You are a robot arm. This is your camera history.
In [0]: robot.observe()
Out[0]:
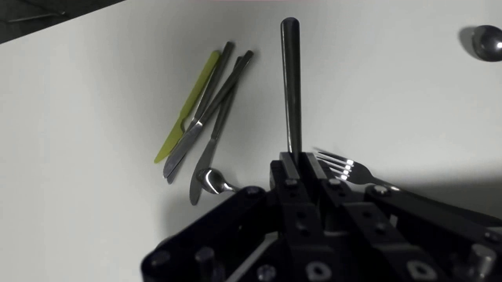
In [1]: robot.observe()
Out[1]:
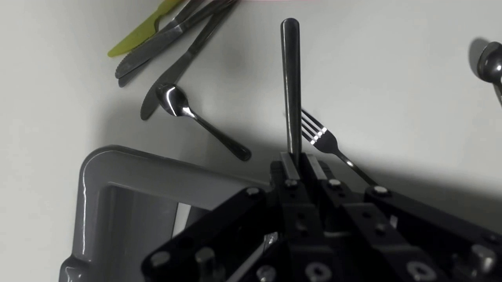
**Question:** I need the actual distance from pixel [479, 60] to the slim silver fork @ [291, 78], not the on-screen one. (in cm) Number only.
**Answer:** 24.2

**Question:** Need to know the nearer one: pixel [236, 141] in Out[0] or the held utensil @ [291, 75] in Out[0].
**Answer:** held utensil @ [291, 75] in Out[0]

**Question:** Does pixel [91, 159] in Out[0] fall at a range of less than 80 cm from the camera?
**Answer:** Yes.

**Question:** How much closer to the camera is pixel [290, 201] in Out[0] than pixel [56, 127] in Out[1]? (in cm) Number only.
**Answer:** 22.8

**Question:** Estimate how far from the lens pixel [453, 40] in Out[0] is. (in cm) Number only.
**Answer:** 29.0

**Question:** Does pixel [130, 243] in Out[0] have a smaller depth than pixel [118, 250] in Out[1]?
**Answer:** No.

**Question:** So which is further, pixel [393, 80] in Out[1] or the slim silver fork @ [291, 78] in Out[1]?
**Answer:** pixel [393, 80] in Out[1]

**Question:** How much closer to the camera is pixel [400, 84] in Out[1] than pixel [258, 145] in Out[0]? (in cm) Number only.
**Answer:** 5.2

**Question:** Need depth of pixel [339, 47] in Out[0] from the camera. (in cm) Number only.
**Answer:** 32.0

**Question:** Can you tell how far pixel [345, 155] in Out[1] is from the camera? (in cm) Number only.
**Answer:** 31.6

